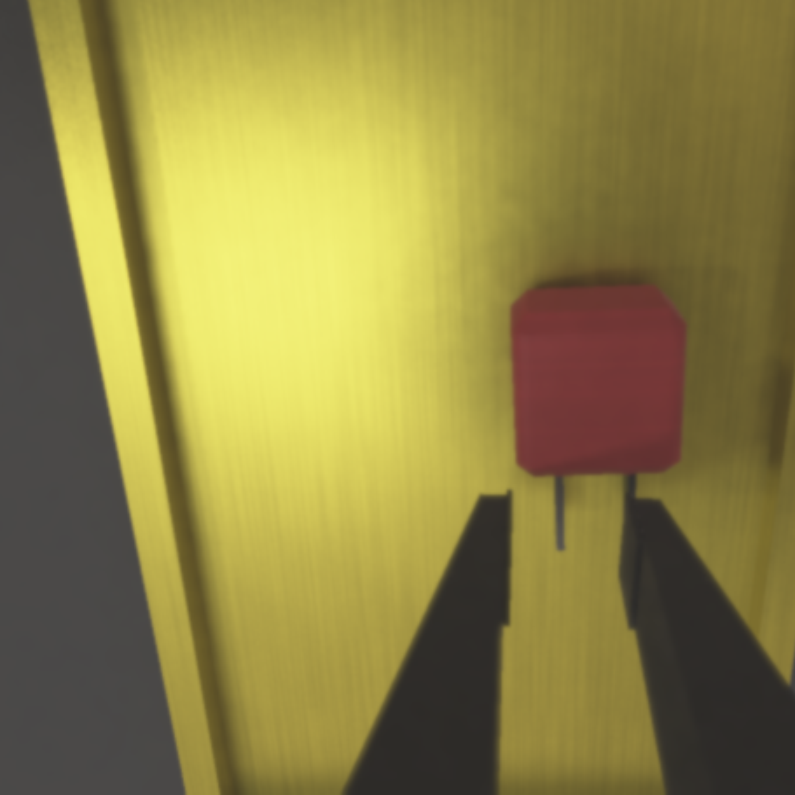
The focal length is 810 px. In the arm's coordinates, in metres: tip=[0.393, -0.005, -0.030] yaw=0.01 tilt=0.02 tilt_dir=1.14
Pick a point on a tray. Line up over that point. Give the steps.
Tray: pixel (378, 275)
Going straight down, the gripper lands at: (563, 505)
Gap right in the image: about -0.034 m
Gap up in the image: about 0.037 m
Image right, in the arm's axes = (cos(yaw), sin(yaw)) = (cos(0.01), sin(0.01)) = (1.000, 0.010)
Image up, in the arm's axes = (-sin(yaw), cos(yaw)) = (-0.010, 1.000)
Move = gap right * image right + gap up * image up = -0.034 * (1.000, 0.010) + 0.037 * (-0.010, 1.000) = (-0.034, 0.037) m
Goal = tip + move = (0.393, -0.005) + (-0.034, 0.037) = (0.359, 0.032) m
Distance to move = sqrt((-0.034)^2 + 0.037^2) = 0.050 m
Lined up to begin with (within 0.02 m)? 0.050 >= 0.02, so no
